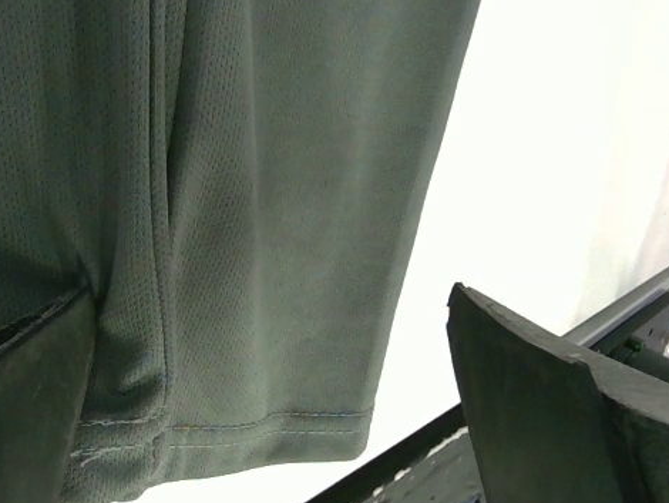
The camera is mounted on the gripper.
In this image, the grey cloth near 22,90 sits on the gripper's left.
Along where the gripper points, the separation between its tips and the grey cloth near 22,90 is 2 centimetres.
